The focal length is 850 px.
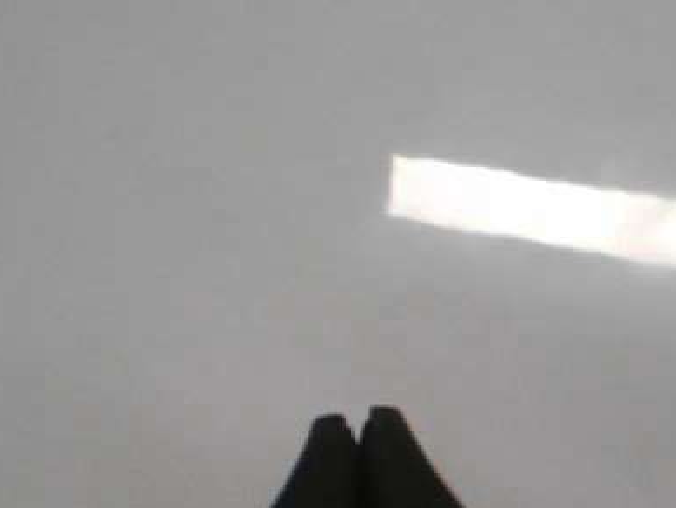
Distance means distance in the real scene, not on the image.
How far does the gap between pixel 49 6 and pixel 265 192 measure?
0.114 meters

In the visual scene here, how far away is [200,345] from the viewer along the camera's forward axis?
269 mm

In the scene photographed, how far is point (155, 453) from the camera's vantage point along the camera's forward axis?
0.262m

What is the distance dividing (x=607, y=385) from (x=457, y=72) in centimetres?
11.1

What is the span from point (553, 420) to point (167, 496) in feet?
0.382

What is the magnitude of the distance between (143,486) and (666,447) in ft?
0.502

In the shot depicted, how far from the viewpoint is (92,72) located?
30.9 cm

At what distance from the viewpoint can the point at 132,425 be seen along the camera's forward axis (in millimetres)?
265

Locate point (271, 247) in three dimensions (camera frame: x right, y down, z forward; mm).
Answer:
(-21, -2, 276)

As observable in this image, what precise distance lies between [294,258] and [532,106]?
91 millimetres

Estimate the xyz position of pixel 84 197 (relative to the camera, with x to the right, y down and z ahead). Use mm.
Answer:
(-87, -19, 295)

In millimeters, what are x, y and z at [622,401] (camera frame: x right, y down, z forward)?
(81, 42, 242)

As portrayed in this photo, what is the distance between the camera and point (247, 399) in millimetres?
260

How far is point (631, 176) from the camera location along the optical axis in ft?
0.852

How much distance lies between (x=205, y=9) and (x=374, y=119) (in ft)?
0.251

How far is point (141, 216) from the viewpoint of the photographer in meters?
0.288

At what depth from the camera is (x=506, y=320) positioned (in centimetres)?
25.4

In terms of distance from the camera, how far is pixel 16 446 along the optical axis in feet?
0.891

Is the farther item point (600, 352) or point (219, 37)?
point (219, 37)
